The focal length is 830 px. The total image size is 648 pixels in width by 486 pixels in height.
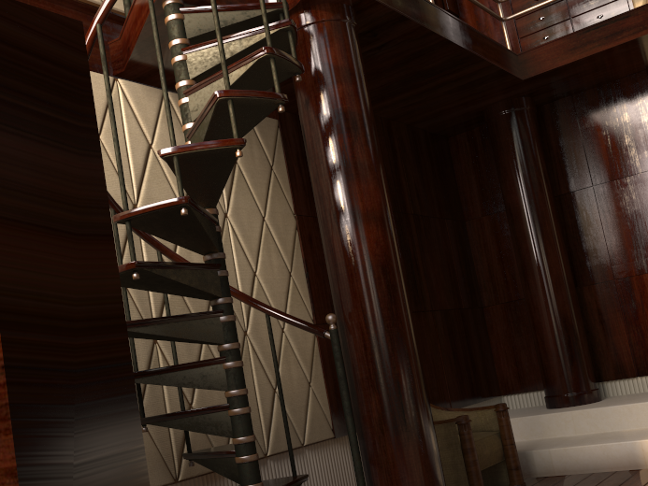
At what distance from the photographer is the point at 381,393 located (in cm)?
321

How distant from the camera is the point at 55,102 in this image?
1.70m

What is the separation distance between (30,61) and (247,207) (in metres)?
2.55

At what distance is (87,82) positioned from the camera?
5.86 feet

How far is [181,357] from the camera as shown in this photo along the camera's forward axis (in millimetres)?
3550

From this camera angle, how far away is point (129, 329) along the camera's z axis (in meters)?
2.80

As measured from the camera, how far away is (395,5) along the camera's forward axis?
145 inches

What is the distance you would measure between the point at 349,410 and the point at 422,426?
29cm

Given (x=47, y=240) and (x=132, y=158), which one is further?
(x=132, y=158)

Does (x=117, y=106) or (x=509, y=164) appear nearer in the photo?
(x=117, y=106)

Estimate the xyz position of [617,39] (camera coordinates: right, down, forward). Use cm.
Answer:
(161, -111, 467)

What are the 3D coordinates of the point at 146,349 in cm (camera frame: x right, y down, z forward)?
(-74, 44, 339)

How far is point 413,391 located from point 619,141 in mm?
2801

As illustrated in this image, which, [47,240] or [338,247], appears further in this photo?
[338,247]

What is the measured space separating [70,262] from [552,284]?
13.0 ft

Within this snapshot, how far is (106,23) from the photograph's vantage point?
381 centimetres

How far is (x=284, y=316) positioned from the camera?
3360mm

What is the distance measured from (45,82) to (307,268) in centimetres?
289

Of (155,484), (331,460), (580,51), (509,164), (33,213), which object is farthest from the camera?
(509,164)

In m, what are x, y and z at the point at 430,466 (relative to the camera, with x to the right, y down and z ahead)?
(0.41, 0.86, 3.19)

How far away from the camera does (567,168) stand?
544cm

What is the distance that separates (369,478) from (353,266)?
0.83 metres

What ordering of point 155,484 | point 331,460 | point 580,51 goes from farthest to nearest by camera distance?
point 580,51, point 331,460, point 155,484
